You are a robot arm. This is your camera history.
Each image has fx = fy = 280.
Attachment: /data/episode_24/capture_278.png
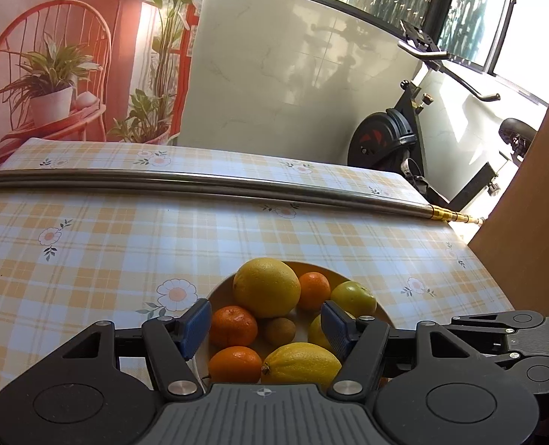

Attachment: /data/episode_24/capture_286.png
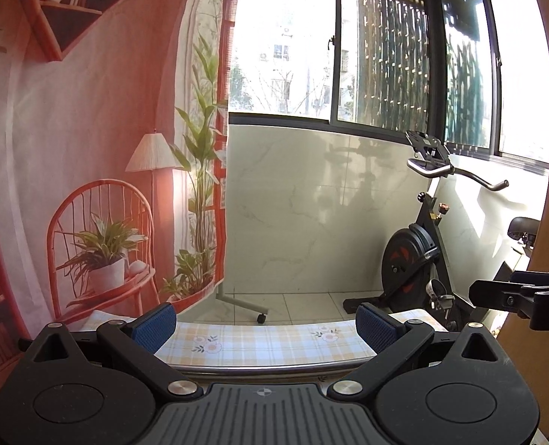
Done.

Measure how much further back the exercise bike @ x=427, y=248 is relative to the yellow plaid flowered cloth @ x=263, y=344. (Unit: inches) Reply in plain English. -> Something like 24.5 inches.
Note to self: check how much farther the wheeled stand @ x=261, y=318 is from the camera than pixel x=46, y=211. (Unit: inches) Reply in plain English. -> Estimated 35.2 inches.
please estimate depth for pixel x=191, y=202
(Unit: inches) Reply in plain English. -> 42.5 inches.
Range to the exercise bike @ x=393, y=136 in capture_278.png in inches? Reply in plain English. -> 47.0 inches, roughly.
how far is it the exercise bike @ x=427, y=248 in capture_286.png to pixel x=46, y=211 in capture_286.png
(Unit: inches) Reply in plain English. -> Approximately 57.2 inches.
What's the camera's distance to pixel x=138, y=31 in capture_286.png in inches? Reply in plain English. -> Maybe 24.9 inches.
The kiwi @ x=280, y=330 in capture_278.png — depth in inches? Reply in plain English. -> The kiwi @ x=280, y=330 in capture_278.png sits about 8.7 inches away.
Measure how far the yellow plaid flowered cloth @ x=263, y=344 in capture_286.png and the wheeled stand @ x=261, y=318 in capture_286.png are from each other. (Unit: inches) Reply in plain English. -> It comes to 34.0 inches.
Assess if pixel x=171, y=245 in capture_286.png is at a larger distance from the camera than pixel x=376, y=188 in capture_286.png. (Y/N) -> N
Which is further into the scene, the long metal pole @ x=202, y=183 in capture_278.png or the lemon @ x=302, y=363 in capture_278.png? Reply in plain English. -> The long metal pole is the farther one.
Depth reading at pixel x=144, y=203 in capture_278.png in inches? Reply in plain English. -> 13.4 inches.
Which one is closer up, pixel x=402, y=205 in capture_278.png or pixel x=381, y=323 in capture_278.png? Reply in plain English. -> Closer: pixel x=381, y=323 in capture_278.png
